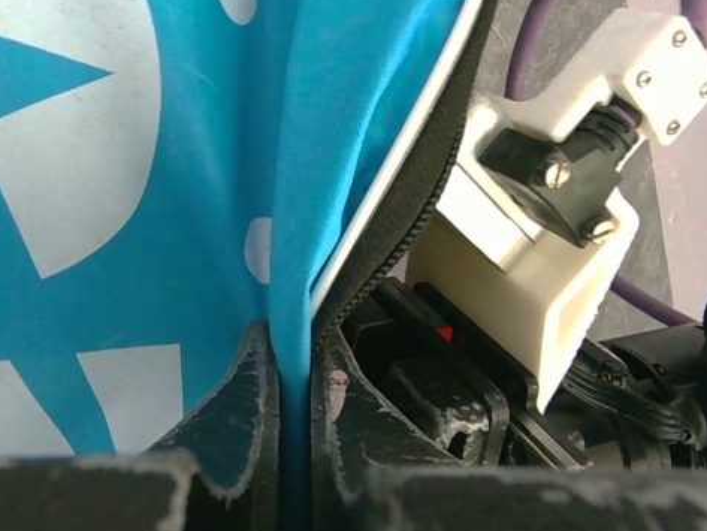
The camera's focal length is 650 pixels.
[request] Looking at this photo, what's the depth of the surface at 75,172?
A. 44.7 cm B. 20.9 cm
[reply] B.
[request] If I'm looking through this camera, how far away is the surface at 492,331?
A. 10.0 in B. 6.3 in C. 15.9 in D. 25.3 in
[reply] B.
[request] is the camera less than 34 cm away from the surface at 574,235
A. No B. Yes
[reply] B.
